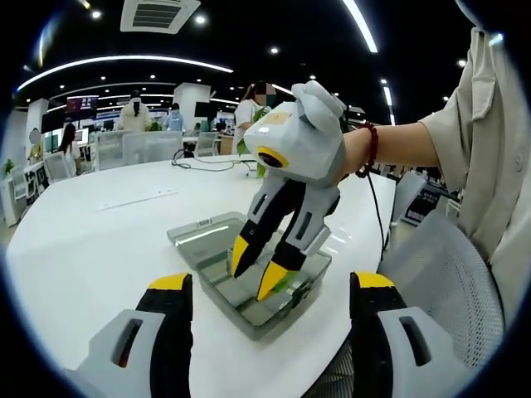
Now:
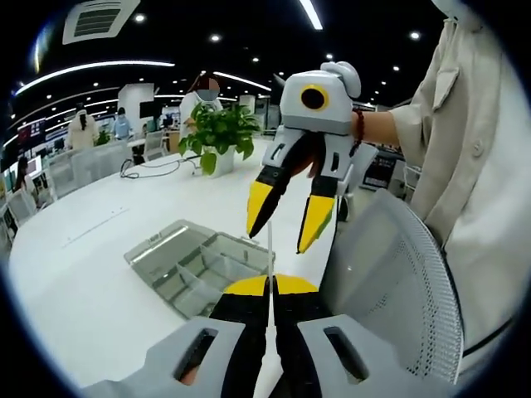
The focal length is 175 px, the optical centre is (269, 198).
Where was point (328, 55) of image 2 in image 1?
[383, 80]
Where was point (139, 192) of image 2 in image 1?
[190, 181]
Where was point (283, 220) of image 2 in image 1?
[334, 232]
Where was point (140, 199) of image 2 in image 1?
[191, 187]
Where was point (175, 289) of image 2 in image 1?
[220, 274]
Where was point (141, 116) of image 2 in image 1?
[195, 115]
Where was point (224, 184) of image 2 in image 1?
hidden
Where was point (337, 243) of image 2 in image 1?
[384, 260]
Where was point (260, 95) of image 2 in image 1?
hidden
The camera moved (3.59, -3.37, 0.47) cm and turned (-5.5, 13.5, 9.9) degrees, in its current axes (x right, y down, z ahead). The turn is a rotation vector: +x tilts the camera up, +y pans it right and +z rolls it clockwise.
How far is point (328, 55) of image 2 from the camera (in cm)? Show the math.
Match in image 1: (383, 80)
Lens distortion: too large to triangulate
Depth by eye ≈ 307.1 cm
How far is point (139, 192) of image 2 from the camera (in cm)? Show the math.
Match in image 1: (190, 181)
Lens distortion: too large to triangulate
Depth by eye ≈ 53.6 cm
